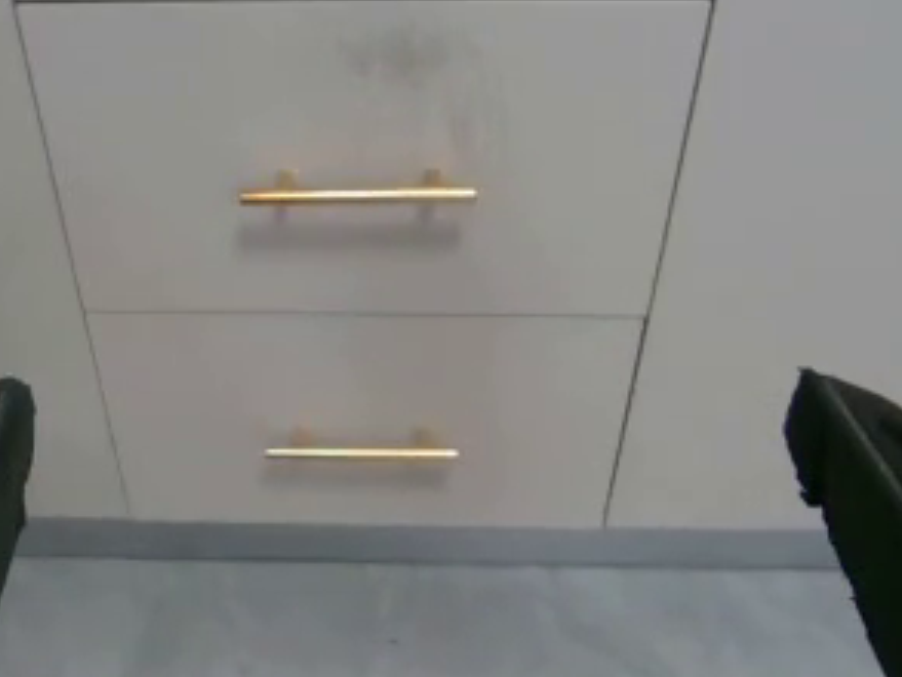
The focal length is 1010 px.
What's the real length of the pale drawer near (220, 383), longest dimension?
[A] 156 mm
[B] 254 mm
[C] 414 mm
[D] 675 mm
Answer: C
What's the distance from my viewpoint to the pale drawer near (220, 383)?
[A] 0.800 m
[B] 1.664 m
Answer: A
